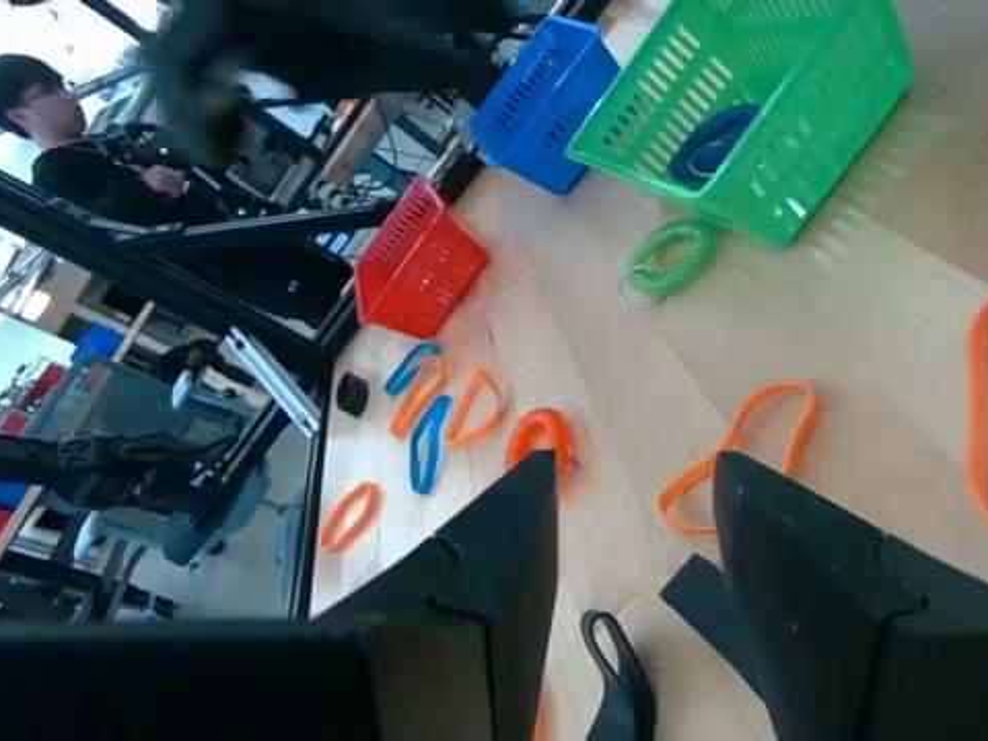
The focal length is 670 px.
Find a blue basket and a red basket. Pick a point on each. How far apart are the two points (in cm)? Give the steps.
Blue basket: pixel (573, 68), depth ≈ 43.2 cm
Red basket: pixel (422, 264), depth ≈ 51.9 cm
Offset across the image ≈ 16.4 cm
Depth offset = 51.9 - 43.2 = 8.7 cm
Total distance = √(offset across the image² + depth offset²) = √(16.4² + 8.7²) = 18.6 cm
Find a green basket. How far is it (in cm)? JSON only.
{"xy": [805, 58], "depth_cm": 23.7}
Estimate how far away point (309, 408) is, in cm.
69.5
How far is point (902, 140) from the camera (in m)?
0.26
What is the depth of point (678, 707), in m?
0.21
